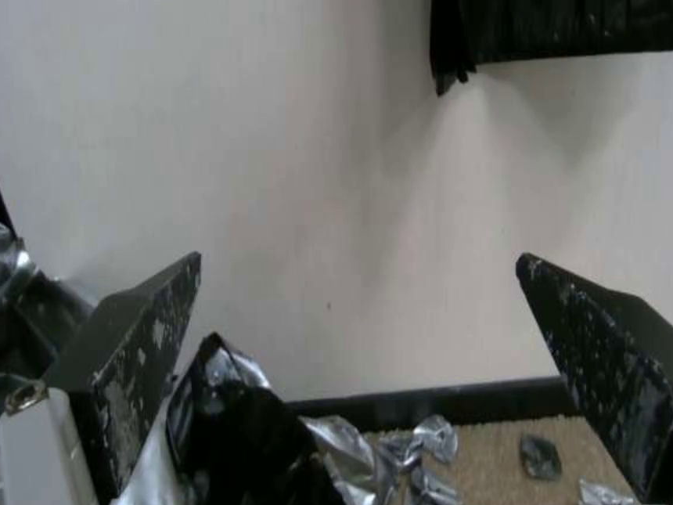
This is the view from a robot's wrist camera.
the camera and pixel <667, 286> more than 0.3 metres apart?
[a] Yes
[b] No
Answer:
a
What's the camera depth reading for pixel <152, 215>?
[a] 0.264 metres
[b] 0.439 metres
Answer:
b
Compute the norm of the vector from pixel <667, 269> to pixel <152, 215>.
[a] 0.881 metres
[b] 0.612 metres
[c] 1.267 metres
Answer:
b
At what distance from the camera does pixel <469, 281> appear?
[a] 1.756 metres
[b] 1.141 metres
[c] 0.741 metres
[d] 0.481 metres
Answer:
d
